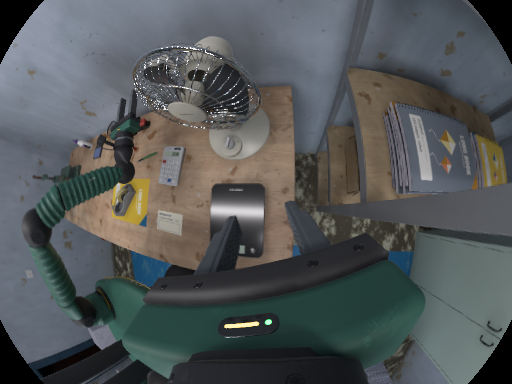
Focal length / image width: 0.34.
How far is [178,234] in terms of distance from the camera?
0.560 m

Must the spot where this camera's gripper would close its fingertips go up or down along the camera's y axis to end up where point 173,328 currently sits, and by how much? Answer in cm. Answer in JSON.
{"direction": "down", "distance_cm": 1.9}

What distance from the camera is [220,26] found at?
27.9cm

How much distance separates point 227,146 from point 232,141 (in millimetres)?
24

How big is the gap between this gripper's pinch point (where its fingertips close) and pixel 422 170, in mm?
353

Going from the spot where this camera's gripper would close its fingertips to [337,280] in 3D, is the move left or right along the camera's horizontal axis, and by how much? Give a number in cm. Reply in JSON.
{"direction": "right", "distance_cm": 2.0}

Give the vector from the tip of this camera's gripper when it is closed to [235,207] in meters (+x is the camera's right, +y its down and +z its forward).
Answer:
(-0.068, 0.017, 0.321)

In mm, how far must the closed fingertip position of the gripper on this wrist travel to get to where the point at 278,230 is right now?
322

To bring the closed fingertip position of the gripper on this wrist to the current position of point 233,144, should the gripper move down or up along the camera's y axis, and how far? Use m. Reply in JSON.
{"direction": "up", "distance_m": 0.168}

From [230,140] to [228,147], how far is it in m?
0.023

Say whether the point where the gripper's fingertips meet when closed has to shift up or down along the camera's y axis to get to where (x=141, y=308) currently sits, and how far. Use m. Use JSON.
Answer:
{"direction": "down", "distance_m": 0.023}

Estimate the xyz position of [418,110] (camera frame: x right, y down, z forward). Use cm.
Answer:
(38.5, -19.3, 24.4)

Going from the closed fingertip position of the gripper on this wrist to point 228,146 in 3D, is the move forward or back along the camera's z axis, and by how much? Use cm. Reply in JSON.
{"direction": "forward", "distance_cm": 30.2}

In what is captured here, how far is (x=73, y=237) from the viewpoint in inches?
45.51

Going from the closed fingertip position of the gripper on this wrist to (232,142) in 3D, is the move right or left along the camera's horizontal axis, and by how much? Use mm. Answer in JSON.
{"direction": "left", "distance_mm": 76}

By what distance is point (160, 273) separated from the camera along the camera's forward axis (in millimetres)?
1525

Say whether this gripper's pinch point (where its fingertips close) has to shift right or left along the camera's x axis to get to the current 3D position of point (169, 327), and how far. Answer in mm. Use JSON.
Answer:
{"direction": "left", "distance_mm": 38}

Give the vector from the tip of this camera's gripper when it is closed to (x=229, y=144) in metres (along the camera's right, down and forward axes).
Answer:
(-0.085, -0.169, 0.307)

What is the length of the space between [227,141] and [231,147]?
22mm

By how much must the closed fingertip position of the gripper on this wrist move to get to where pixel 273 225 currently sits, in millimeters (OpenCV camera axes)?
(44, 69, 310)
